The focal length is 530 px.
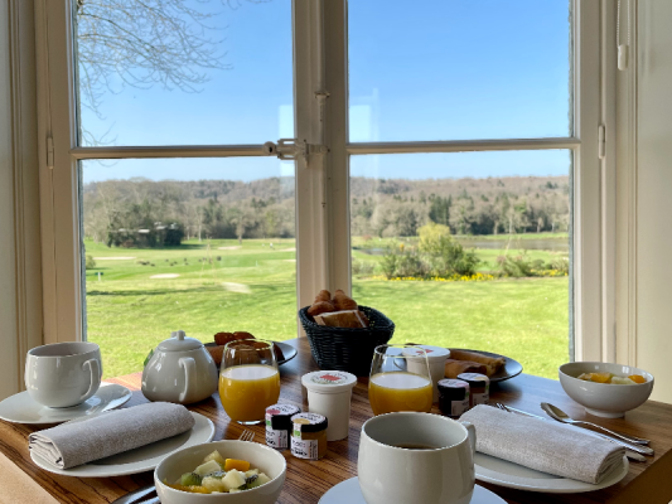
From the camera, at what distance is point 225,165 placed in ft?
6.92

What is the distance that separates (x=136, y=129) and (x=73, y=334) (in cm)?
83

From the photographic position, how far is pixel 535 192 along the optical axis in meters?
2.08

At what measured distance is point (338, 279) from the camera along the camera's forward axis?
83.1 inches

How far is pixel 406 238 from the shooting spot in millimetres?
2129

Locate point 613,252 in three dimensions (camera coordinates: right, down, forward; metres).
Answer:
(1.03, 0.00, 1.99)

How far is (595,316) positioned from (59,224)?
2.07m

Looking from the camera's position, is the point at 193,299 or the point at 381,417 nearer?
the point at 381,417

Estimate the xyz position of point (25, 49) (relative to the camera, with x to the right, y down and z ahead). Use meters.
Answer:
(-1.15, -0.75, 1.98)

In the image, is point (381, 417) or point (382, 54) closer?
point (381, 417)

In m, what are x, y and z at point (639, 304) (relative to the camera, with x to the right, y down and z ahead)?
(1.06, 0.18, 1.87)

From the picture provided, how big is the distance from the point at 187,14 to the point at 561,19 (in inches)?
56.6

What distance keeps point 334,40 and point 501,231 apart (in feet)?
3.23

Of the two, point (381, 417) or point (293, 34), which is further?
point (293, 34)

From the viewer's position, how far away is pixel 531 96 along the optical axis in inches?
81.2

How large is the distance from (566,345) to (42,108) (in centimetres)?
221

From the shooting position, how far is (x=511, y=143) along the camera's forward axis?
2.06 m

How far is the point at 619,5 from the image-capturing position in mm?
1923

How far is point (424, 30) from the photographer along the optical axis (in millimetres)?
2077

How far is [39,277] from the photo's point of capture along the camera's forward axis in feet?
6.72

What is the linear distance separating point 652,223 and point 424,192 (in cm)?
79
